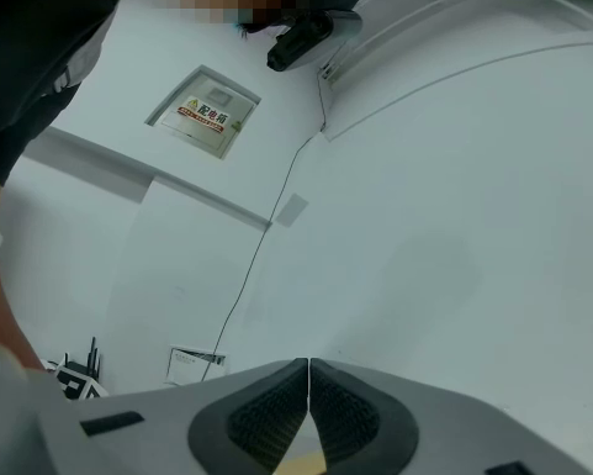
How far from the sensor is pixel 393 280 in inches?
18.50

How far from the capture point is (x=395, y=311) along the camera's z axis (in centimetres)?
42.6

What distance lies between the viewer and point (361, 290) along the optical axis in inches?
21.36

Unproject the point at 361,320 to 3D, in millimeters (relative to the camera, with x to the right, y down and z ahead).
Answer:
(193, 242, 495)

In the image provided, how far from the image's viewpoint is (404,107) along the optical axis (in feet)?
2.36

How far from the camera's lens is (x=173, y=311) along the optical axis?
814 millimetres

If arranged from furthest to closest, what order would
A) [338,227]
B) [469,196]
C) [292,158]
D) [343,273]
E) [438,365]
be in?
[292,158] → [338,227] → [343,273] → [469,196] → [438,365]

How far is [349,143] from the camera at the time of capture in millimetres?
982

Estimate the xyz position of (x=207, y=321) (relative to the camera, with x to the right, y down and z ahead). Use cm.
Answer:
(-48.8, 44.0, 89.6)

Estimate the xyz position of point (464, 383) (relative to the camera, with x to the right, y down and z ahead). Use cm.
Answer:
(33.8, 28.2, 21.9)

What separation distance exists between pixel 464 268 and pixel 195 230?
1089mm

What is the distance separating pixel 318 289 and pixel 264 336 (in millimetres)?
428

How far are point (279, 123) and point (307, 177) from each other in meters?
0.45

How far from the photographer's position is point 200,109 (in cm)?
96.8

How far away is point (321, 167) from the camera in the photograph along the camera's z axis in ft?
3.74

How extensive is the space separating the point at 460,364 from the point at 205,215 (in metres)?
1.15

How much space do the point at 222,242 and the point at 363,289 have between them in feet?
2.53

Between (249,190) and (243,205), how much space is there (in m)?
0.10

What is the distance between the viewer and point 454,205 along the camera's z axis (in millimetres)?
406

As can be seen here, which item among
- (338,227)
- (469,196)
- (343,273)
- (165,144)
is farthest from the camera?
(165,144)

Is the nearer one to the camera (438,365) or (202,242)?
(438,365)

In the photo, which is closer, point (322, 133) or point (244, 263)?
point (244, 263)

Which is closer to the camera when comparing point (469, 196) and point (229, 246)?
point (469, 196)
